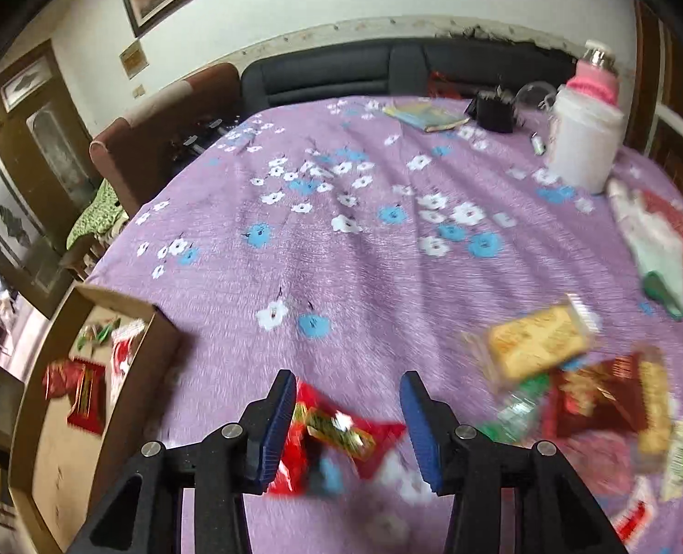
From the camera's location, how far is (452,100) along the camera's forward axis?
0.402m

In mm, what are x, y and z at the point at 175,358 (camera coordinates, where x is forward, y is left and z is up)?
(179, 126, -58)

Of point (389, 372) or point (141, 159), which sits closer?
point (389, 372)

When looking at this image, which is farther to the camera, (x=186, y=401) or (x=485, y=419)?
(x=186, y=401)

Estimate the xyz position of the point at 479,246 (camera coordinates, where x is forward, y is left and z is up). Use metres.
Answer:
(0.187, -0.099, 0.024)

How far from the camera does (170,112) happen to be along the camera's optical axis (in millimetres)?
1008

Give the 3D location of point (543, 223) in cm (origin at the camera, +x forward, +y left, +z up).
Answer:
(19.1, -16.9, 5.0)

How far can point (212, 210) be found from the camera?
11.50 inches

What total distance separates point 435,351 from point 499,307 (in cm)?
5.3

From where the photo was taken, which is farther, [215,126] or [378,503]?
[215,126]

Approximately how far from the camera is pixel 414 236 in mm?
203

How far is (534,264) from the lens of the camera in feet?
0.553

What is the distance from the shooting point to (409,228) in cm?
20.9

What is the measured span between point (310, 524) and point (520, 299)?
0.181 m

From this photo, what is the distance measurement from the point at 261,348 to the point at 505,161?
307mm

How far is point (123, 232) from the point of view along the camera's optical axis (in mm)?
319

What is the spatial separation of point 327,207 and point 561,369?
21.8 centimetres

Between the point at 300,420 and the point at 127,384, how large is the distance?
0.383 feet

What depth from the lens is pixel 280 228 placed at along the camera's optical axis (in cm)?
24.1

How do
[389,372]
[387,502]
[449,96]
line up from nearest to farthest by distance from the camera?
[387,502]
[389,372]
[449,96]

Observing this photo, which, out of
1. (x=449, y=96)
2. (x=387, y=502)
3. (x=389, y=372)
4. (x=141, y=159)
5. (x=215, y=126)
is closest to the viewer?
(x=387, y=502)

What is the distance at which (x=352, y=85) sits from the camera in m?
1.089

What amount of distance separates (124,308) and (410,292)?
23.8 centimetres
